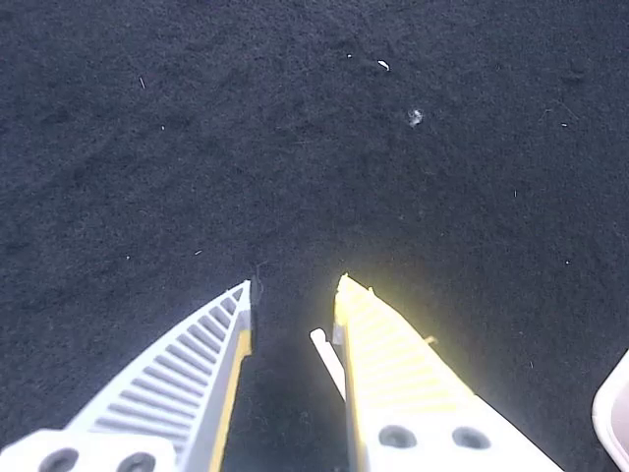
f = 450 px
Question: Next: depth of point (609, 253) minus depth of point (274, 210). (in metres)
Answer: 0.048

Question: Next: depth of point (370, 31) minus depth of point (459, 360). (in metres)
Answer: 0.038

Question: Next: depth of point (554, 182) minus depth of point (368, 368). (in metres)
Answer: 0.149

